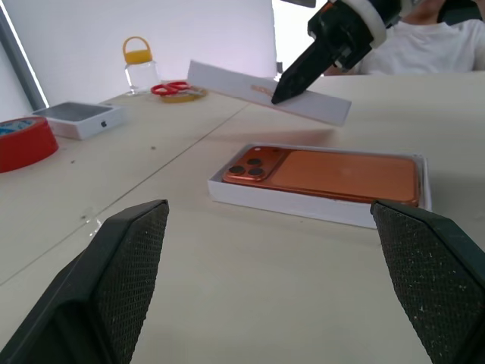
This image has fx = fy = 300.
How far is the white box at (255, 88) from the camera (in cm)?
33.8
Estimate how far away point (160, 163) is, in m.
0.36
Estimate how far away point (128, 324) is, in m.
0.07
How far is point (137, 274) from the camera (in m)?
0.07
